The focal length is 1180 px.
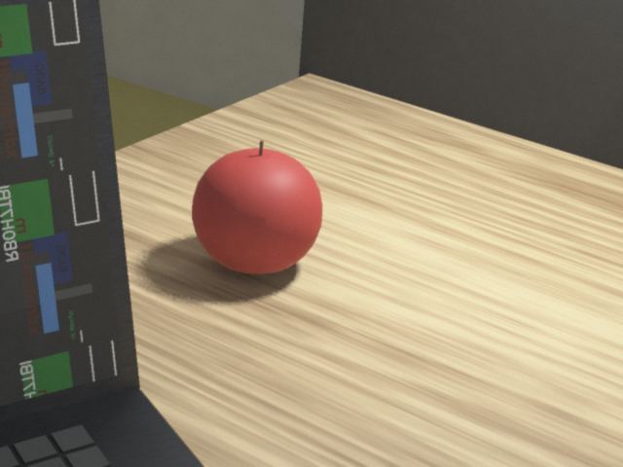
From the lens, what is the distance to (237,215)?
28.42 inches

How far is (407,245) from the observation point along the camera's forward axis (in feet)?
2.692

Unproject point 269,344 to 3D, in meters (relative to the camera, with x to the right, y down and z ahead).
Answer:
(-0.025, 0.065, 0.693)

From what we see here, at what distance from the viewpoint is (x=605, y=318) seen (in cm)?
75.1

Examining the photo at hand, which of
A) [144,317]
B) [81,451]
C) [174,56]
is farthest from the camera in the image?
[174,56]

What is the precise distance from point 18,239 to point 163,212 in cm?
26.5

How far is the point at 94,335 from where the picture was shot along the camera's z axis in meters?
0.607

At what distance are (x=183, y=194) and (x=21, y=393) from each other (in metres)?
0.301

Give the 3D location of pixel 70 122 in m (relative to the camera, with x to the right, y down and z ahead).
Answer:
(-0.118, -0.055, 0.579)

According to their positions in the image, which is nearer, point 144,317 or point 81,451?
point 81,451

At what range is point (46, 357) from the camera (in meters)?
0.594

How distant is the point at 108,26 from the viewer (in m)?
3.324

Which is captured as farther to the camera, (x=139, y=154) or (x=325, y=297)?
(x=139, y=154)

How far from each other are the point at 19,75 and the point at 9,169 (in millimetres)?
45

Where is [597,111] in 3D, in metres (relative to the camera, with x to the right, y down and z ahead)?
(0.234, -0.100, 0.968)

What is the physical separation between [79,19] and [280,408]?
229mm

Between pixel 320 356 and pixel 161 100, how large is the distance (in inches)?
103.45

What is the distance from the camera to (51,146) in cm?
57.6

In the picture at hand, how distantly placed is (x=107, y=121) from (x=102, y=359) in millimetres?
123

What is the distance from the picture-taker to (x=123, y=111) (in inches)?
124.10

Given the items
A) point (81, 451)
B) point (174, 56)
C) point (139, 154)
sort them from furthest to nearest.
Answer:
1. point (174, 56)
2. point (139, 154)
3. point (81, 451)

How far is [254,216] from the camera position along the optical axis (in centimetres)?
72.0

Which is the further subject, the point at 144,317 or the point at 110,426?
the point at 144,317
